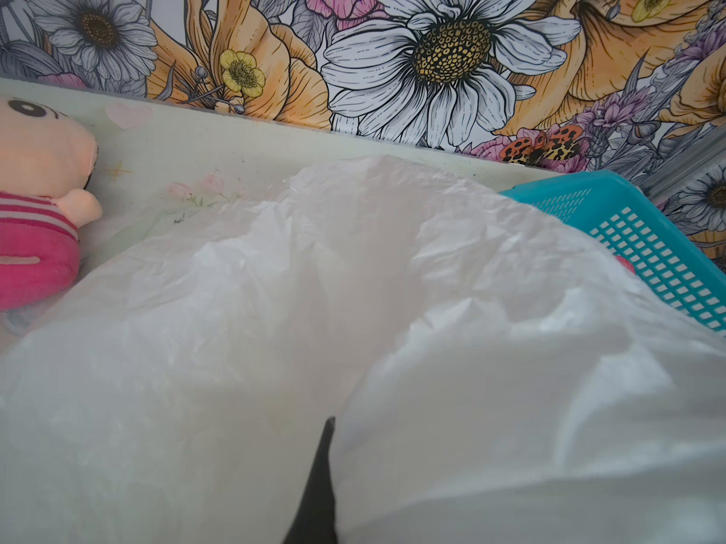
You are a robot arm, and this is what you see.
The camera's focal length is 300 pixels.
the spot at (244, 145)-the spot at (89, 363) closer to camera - The spot at (89, 363).
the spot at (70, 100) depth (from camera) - 13.9 in.
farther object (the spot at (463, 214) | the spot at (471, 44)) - The spot at (471, 44).
